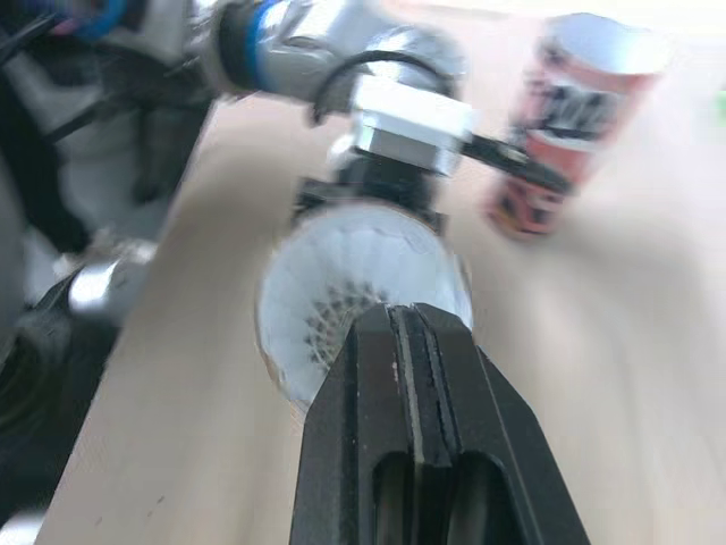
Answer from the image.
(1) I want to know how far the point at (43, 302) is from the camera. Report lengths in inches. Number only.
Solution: 17.2
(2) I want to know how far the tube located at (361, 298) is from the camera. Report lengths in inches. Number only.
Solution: 6.9
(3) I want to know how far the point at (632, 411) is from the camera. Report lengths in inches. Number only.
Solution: 11.0
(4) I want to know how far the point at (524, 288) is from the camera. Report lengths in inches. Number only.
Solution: 13.0
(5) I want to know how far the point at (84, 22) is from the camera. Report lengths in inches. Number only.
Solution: 10.6
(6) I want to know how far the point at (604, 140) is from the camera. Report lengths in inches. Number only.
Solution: 10.6
